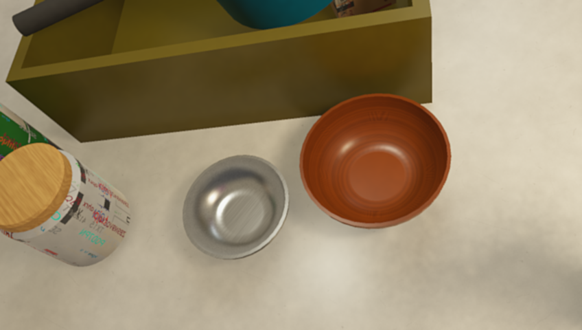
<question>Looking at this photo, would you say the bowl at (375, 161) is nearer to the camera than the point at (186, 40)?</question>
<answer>yes</answer>
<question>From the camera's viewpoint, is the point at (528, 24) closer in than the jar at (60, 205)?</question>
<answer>no</answer>
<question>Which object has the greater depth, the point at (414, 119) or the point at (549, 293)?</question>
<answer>the point at (414, 119)</answer>
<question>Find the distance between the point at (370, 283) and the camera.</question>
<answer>423 mm</answer>
